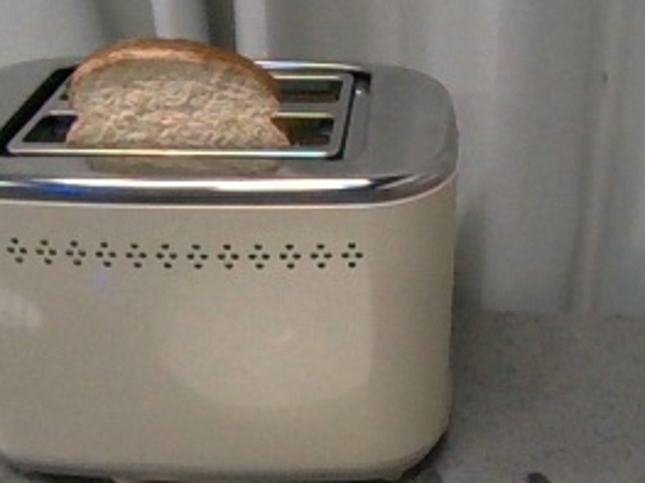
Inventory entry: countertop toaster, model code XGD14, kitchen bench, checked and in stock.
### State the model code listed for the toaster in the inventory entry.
The model code listed for the toaster is XGD14.

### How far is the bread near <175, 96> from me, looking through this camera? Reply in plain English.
Depth: 42.8 cm.

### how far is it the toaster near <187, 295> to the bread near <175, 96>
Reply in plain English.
approx 8.8 cm

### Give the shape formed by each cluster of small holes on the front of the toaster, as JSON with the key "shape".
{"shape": "diamond"}

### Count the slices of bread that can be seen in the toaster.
There is one slice of bread in the toaster.

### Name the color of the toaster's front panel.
The toaster's front panel is cream.

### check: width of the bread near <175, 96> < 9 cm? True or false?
true

